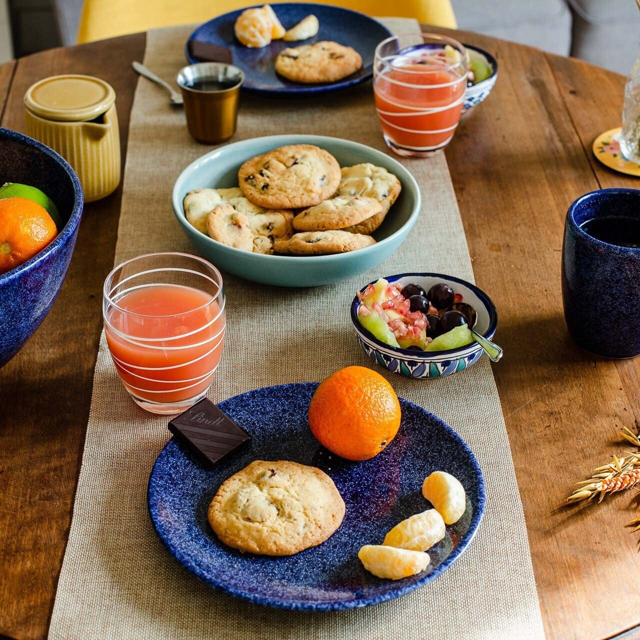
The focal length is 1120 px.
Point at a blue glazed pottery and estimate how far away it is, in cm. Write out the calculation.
Position in the image: (356, 485)
Edges: (151, 516), (484, 493)
Apparent size = √((484 − 151)² + (516 − 493)²) = 334 px
Actual size ≈ 20.6 cm
Distance = focal length × actual size / apparent size = 1120 × 20.6 / 334 = 69.1 cm
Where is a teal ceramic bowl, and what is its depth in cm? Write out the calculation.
Position in the image: (296, 265)
Edges: (171, 204), (413, 223)
Apparent size = √((413 − 171)² + (223 − 204)²) = 243 px
Actual size ≈ 18.8 cm
Distance = focal length × actual size / apparent size = 1120 × 18.8 / 243 = 86.7 cm
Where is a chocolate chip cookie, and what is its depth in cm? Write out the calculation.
Position in the image: (276, 509)
Edges: (208, 514), (344, 502)
Apparent size = √((344 − 208)² + (514 − 502)²) = 137 px
Actual size ≈ 8.2 cm
Distance = focal length × actual size / apparent size = 1120 × 8.2 / 137 = 67.0 cm
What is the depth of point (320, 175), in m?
0.91
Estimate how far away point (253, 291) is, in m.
0.87
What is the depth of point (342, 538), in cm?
67.5
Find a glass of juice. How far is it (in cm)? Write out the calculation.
Position in the image: (165, 328)
Edges: (162, 253), (169, 413)
Apparent size = √((169 − 162)² + (413 − 253)²) = 160 px
Actual size ≈ 10.7 cm
Distance = focal length × actual size / apparent size = 1120 × 10.7 / 160 = 74.9 cm
